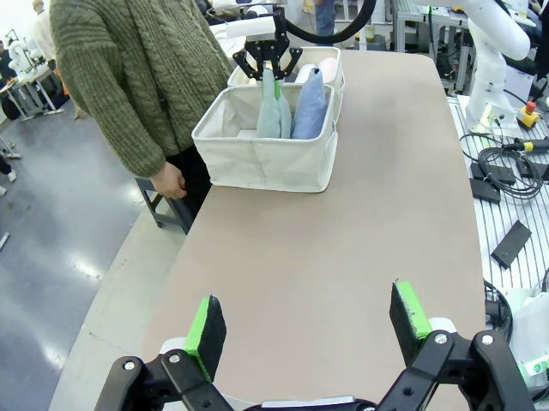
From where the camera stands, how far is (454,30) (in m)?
2.075

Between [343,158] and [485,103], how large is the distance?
24.45 inches

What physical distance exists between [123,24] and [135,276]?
1423 millimetres

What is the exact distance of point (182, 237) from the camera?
5.818ft

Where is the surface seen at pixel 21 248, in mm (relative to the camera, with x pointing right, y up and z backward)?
(-2111, -329, -1980)

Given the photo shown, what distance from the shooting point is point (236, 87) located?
0.737 metres

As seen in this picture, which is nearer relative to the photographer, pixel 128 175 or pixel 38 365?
pixel 38 365

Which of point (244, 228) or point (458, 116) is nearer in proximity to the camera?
point (244, 228)

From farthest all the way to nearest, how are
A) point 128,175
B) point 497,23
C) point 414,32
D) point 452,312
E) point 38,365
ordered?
point 414,32
point 128,175
point 38,365
point 497,23
point 452,312

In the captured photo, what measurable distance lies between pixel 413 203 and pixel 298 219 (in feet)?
0.799

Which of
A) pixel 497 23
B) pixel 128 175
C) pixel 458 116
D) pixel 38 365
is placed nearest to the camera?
pixel 497 23

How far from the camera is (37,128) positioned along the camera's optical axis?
11.205 feet

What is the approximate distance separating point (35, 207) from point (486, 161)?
10.498 feet

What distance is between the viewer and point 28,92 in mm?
3490

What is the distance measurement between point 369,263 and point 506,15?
75.9 centimetres

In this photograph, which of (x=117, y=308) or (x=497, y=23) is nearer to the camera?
(x=497, y=23)

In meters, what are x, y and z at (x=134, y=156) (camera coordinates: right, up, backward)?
(-0.313, 0.120, -0.647)

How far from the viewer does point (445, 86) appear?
2.254m

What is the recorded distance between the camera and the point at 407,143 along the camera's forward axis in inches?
27.83

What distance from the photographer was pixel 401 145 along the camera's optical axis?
2.318 feet

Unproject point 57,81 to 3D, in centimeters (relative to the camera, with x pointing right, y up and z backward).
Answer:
(-319.4, 189.1, -353.3)

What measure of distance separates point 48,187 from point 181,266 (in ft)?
8.838

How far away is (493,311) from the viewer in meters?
0.526
